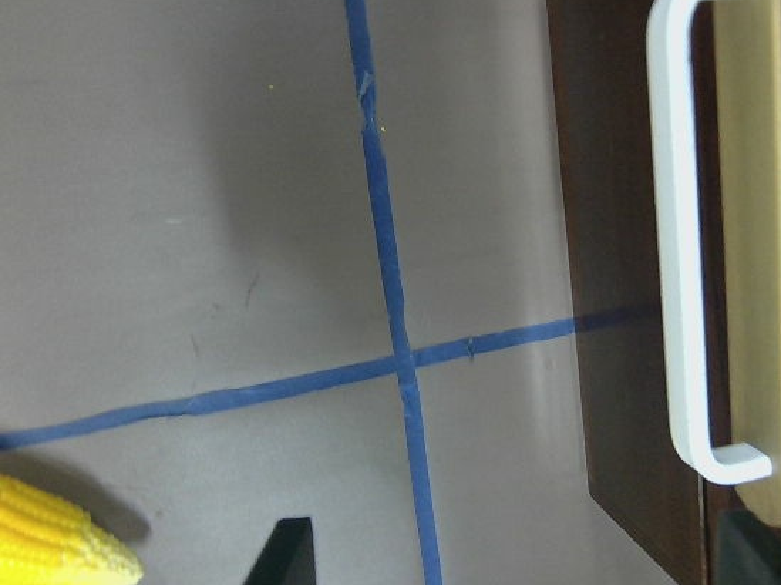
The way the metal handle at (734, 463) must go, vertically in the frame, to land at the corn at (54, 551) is down.
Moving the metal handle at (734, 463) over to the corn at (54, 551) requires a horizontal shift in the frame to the left.
